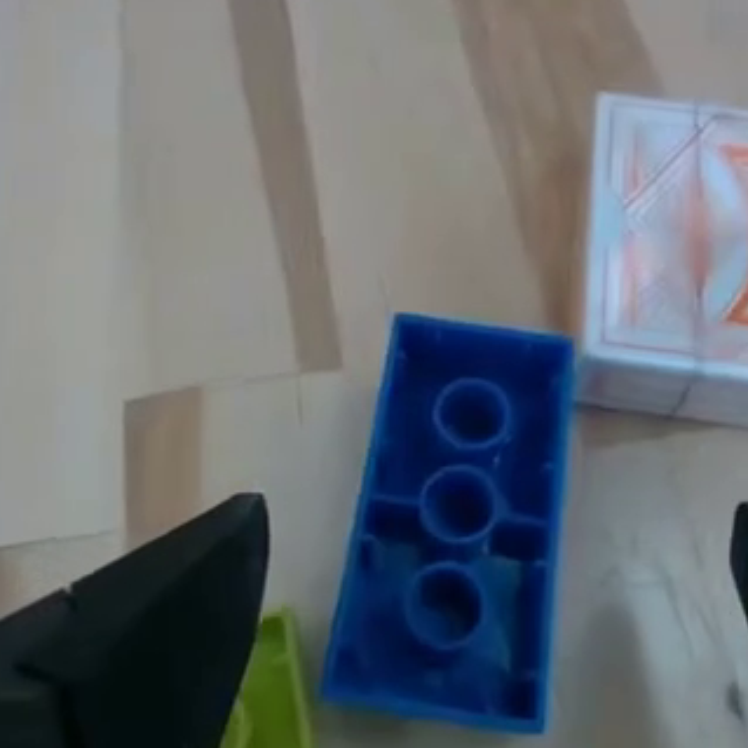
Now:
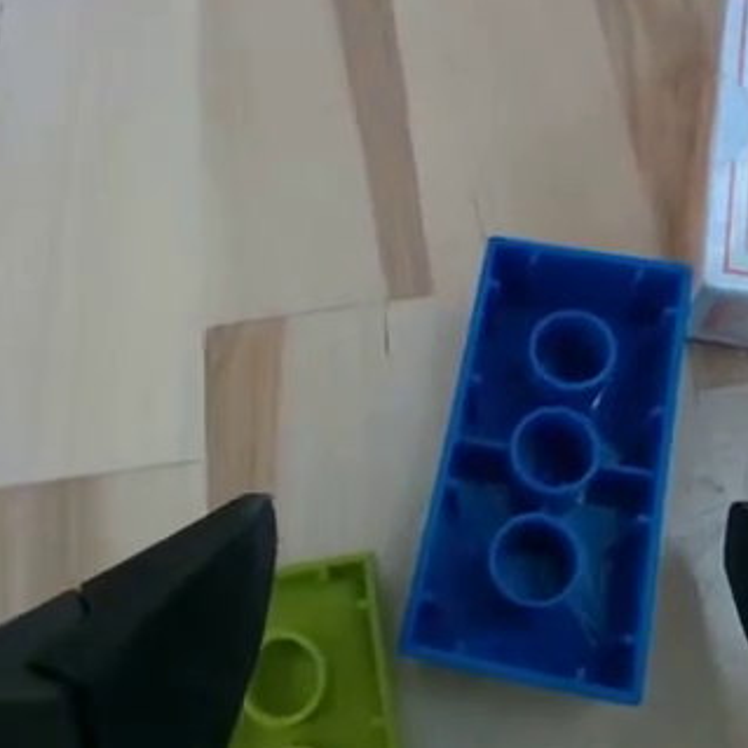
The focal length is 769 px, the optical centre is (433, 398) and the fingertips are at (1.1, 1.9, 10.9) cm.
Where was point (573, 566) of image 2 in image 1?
[480, 609]
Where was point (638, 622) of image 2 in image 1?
[540, 658]
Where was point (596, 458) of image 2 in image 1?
[497, 510]
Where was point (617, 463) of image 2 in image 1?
[516, 513]
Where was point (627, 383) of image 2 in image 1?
[522, 442]
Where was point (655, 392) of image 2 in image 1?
[547, 450]
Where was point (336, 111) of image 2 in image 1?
[250, 201]
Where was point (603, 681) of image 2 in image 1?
[511, 713]
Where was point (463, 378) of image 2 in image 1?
[374, 441]
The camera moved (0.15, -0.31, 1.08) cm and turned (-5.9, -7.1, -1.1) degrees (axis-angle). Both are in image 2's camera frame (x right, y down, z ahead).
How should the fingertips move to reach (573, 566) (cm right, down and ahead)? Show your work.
Match in image 1: (480, 609)
Lens distortion: small
Corrected for the turn = (480, 609) rotated by (5.9, 7.1, 1.1) degrees = (571, 530)
Shift in y = 530 − 566 = -36 px
Pixels from centre = 530 − 398 = 132 px
Depth = (focal length × move down − pixels from centre × move ahead) ÷ shift = (769 × (-0.31) − 132 × 1.08) ÷ (-36) = (-238.39 − 142.56) ÷ (-36) = -380.95 ÷ (-36) = 10.6 cm
Right of the camera = (x − centre x) × depth ÷ focal length = (573 − 433) × 10.6 ÷ 769 = 1.9 cm
Down from the camera = (y − centre y) × depth ÷ focal length = (566 − 398) × 10.6 ÷ 769 = 2.3 cm
Offset = (right, down, depth) − fingertips = (1.9, 2.3, 10.6) − (1.1, 1.9, 10.9) = (0.8, 0.4, -0.3) cm
Would closing now pinch that exact spot? yes
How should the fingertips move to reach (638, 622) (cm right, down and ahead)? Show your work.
Match in image 1: (540, 658)
Lens distortion: small
Corrected for the turn = (540, 658) rotated by (5.9, 7.1, 1.1) degrees = (630, 580)
Shift in y = 580 − 622 = -42 px
Pixels from centre = 580 − 398 = 182 px
Depth = (focal length × move down − pixels from centre × move ahead) ÷ shift = (769 × (-0.31) − 182 × 1.08) ÷ (-42) = (-238.39 − 196.56) ÷ (-42) = -434.95 ÷ (-42) = 10.4 cm
Right of the camera = (x − centre x) × depth ÷ focal length = (638 − 433) × 10.4 ÷ 769 = 2.8 cm
Down from the camera = (y − centre y) × depth ÷ focal length = (622 − 398) × 10.4 ÷ 769 = 3.0 cm
Offset = (right, down, depth) − fingertips = (2.8, 3.0, 10.4) − (1.1, 1.9, 10.9) = (1.7, 1.1, -0.5) cm
Would closing now pinch that exact spot? yes
